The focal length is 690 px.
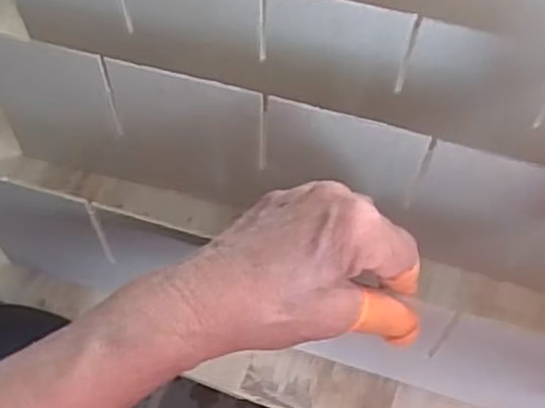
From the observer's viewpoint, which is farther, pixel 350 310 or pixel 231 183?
pixel 231 183

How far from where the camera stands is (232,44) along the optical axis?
0.489 metres

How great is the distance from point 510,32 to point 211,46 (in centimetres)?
24.4

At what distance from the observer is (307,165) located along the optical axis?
0.440 meters

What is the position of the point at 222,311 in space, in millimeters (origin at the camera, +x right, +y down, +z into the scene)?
(-21, 44, 282)

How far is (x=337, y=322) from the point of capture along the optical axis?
308 mm

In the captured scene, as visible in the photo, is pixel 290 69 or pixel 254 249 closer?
pixel 254 249

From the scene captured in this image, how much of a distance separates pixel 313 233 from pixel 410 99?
226 mm

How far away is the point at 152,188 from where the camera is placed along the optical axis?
52.2 centimetres

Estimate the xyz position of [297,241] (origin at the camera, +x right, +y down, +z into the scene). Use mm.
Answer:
(11, 16, 293)

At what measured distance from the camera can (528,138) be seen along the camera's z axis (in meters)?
0.483

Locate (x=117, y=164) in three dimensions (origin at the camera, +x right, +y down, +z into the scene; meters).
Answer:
(-0.113, -0.029, 0.509)

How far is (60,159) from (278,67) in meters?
0.176

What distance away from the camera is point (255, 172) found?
1.503 ft

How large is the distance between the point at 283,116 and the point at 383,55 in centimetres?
10.1

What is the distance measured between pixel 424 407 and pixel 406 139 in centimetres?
18.1

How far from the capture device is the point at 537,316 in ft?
1.533

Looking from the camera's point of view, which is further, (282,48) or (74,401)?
(282,48)

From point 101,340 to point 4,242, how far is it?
0.210 m

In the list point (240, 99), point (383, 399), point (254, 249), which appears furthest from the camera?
point (383, 399)

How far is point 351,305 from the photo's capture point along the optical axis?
0.309 metres

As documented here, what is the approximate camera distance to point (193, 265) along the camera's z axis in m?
0.299

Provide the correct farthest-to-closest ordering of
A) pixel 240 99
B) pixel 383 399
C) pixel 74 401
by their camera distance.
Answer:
pixel 383 399, pixel 240 99, pixel 74 401
